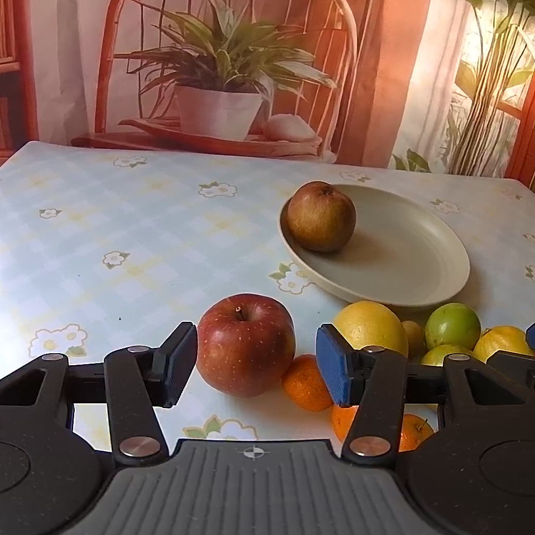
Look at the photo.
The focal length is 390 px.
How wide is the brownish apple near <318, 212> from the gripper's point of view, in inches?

About 2.6 inches.

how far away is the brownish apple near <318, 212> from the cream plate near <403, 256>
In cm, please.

About 10.8 centimetres.

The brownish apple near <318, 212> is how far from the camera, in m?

About 0.340 metres.

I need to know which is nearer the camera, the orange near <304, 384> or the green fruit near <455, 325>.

The orange.

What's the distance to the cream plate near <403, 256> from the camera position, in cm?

About 37.5 centimetres.

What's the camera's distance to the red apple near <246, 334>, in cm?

About 21.1 centimetres.

